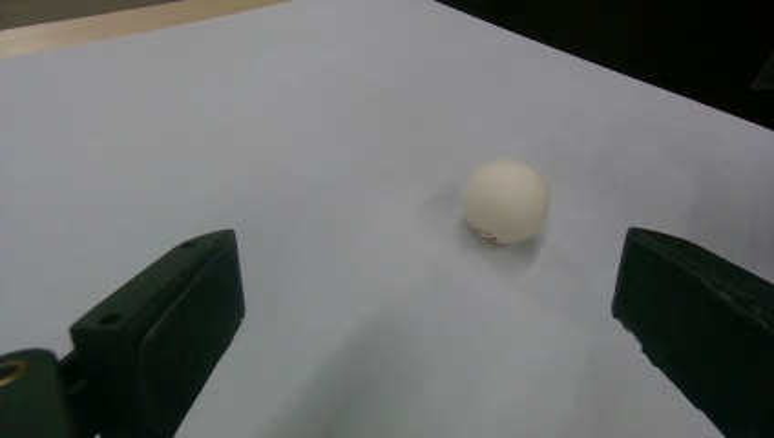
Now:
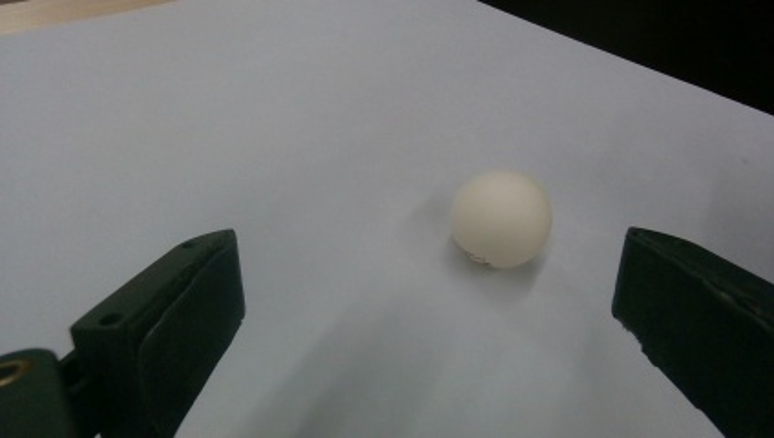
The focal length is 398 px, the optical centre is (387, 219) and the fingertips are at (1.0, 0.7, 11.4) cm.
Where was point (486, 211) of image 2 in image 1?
[493, 191]
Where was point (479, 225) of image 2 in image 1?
[487, 203]
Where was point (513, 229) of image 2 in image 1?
[517, 206]
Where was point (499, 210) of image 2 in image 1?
[505, 190]
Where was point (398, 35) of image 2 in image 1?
[408, 49]
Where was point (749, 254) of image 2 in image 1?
[728, 240]
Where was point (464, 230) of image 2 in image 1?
[474, 210]
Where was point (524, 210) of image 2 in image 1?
[527, 192]
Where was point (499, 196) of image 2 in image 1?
[504, 179]
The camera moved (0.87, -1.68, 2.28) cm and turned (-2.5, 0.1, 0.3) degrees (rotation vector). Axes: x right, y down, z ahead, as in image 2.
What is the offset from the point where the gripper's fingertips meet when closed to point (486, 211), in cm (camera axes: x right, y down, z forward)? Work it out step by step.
In image 1: (493, 191)
Lens distortion: small
Without the rotation = (493, 191) rotated by (2.5, -0.1, -0.3) degrees = (492, 173)
Parallax in y = 173 − 211 = -38 px
Pixels from centre = 173 − 219 = -46 px
Depth = (focal length × move down − pixels from centre × move ahead) ÷ parallax = (398 × (-1.68) − (-46) × 2.28) ÷ (-38) = (-668.64 − (-104.88)) ÷ (-38) = -563.76 ÷ (-38) = 14.8 cm
Right of the camera = (x − centre x) × depth ÷ focal length = (486 − 387) × 14.8 ÷ 398 = 3.7 cm
Down from the camera = (y − centre y) × depth ÷ focal length = (211 − 219) × 14.8 ÷ 398 = -0.3 cm
From the fingertips = (right, down, depth) − fingertips = (3.7, -0.3, 14.8) − (1.0, 0.7, 11.4) = (2.7, -1.0, 3.4) cm
Is that point where the fingertips would close? no
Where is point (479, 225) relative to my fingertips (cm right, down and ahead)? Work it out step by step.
In image 1: (487, 203)
Lens distortion: small
Without the rotation = (487, 203) rotated by (2.5, -0.1, -0.3) degrees = (486, 185)
Parallax in y = 185 − 225 = -40 px
Pixels from centre = 185 − 219 = -34 px
Depth = (focal length × move down − pixels from centre × move ahead) ÷ parallax = (398 × (-1.68) − (-34) × 2.28) ÷ (-40) = (-668.64 − (-77.52)) ÷ (-40) = -591.12 ÷ (-40) = 14.8 cm
Right of the camera = (x − centre x) × depth ÷ focal length = (479 − 387) × 14.8 ÷ 398 = 3.4 cm
Down from the camera = (y − centre y) × depth ÷ focal length = (225 − 219) × 14.8 ÷ 398 = 0.2 cm
From the fingertips = (right, down, depth) − fingertips = (3.4, 0.2, 14.8) − (1.0, 0.7, 11.4) = (2.4, -0.5, 3.4) cm
Is that point where the fingertips would close? no
